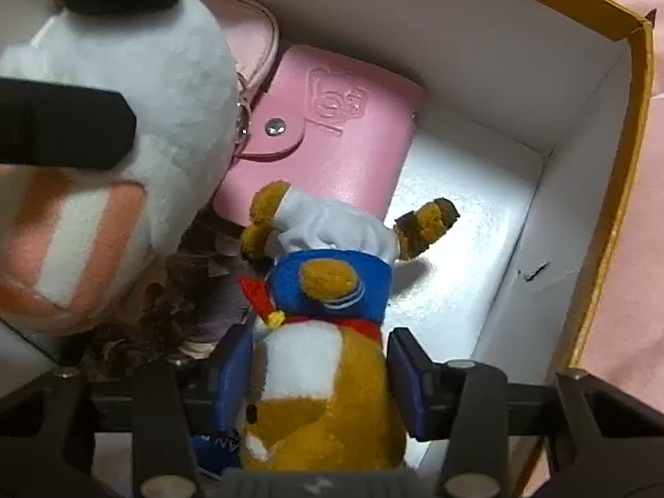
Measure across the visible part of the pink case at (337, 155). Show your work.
True span ≈ 7.5 cm
Opposite edges: (249, 125), (398, 176)
Apparent span = √((398 − 249)² + (176 − 125)²) = 157 px
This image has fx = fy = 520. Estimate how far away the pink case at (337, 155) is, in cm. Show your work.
Distance = focal length × true span / apparent span = 520 × 7.5 / 157 = 24.8 cm
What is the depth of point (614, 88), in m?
0.17
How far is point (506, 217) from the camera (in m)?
0.24
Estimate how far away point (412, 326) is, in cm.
23.0
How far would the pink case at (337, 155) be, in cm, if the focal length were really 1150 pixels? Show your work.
Distance = focal length × true span / apparent span = 1150 × 7.5 / 157 = 54.9 cm
